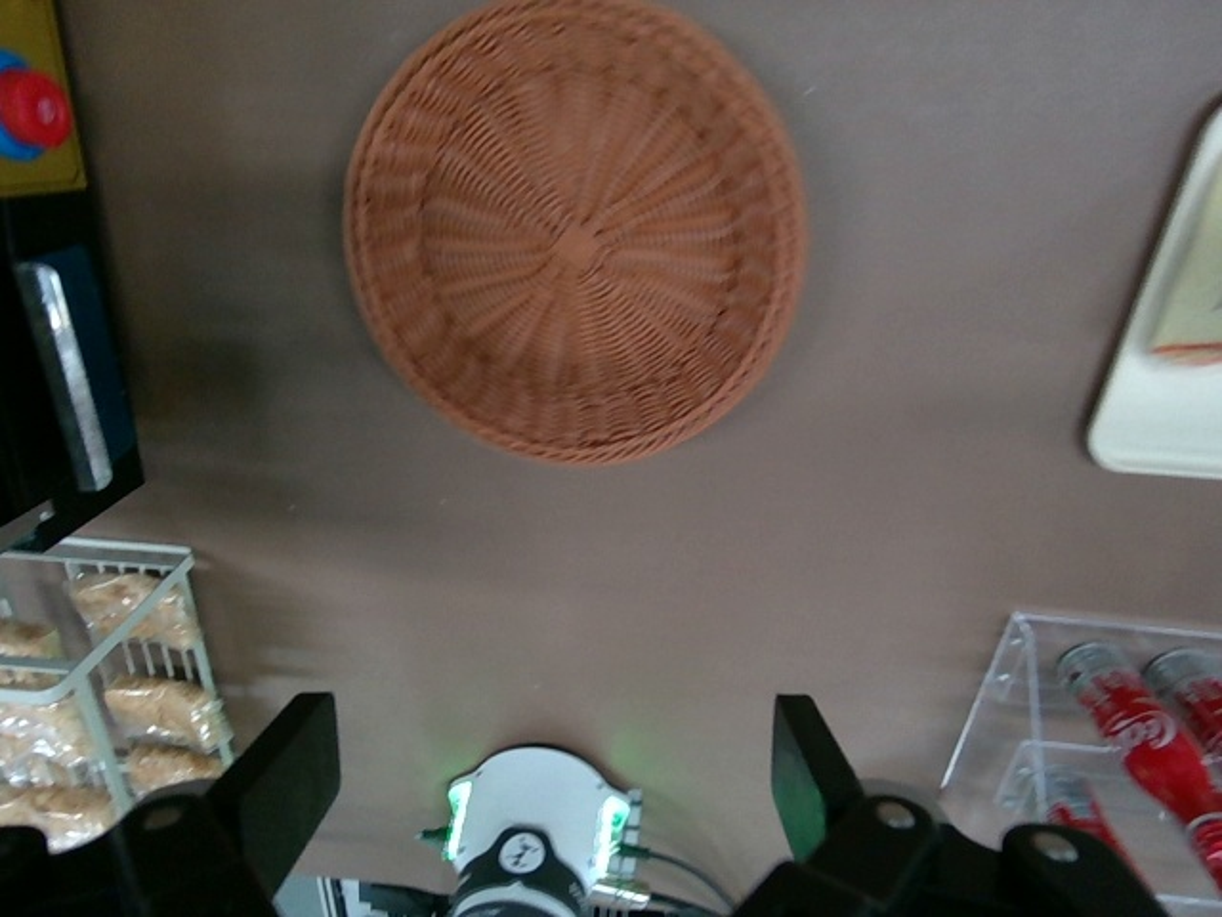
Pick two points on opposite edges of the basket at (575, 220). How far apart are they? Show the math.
True size ≈ 29.2 cm
Edge pixels: (346, 232), (804, 232)
Size in pixels = 804 − 346 = 458 px
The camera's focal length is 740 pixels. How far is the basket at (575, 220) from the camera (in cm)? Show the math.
Distance = focal length × true size ÷ size in pixels = 740 × 29.2 ÷ 458 = 47.2 cm
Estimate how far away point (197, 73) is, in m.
0.485
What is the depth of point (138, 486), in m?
0.591
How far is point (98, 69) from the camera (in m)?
0.487
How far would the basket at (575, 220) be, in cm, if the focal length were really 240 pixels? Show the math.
Distance = focal length × true size ÷ size in pixels = 240 × 29.2 ÷ 458 = 15.3 cm
